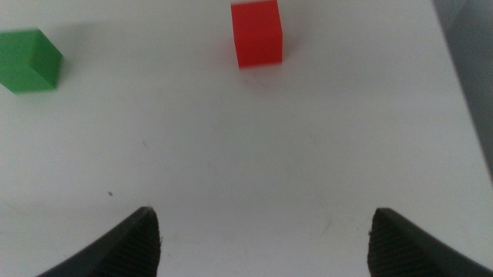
left or right of the jaws: the green cube located at (28, 60)
=> left
Is the pointing axis of your fingers within 30 millimeters of the red cube located at (258, 33)?
=> no
find the forward offset of the green cube located at (28, 60) from the fingertips along the approach axis
In millimetres, please.
=> roughly 268 millimeters
What forward distance along the approach axis separates the fingertips from the red cube located at (258, 33), in millimetres?
=> roughly 260 millimeters
Please tell me how far I should go up or down in the gripper's frame to center on the green cube located at (28, 60). In millimetres, please.
=> up: 20 millimeters
